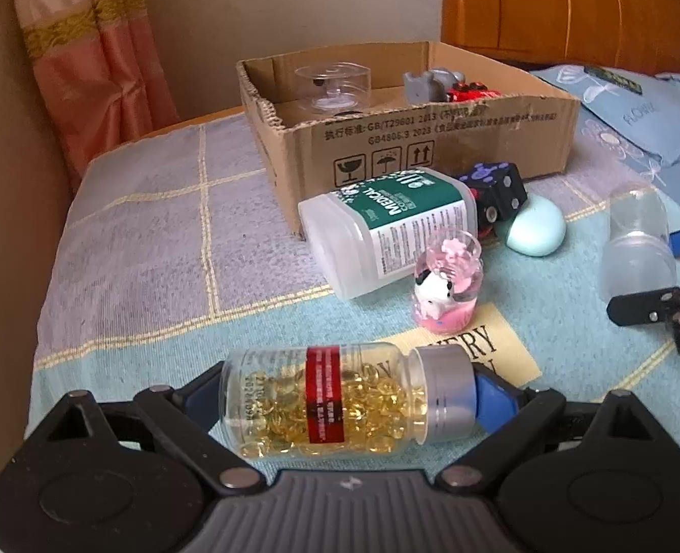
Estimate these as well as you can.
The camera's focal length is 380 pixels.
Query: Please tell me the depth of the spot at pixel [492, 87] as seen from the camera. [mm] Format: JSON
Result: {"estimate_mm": 339}
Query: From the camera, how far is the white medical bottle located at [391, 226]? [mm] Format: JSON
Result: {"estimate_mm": 175}
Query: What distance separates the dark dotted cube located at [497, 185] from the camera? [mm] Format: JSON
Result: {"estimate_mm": 205}
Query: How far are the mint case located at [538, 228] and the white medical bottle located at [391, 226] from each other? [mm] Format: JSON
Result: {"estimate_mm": 108}
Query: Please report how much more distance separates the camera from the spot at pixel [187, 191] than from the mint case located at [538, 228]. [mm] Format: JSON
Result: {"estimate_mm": 80}
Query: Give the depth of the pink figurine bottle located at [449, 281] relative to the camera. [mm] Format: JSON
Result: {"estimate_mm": 166}
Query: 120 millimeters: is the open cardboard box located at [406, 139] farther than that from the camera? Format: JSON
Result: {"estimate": true}
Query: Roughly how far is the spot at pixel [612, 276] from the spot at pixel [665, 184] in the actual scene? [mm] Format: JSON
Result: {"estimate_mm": 547}
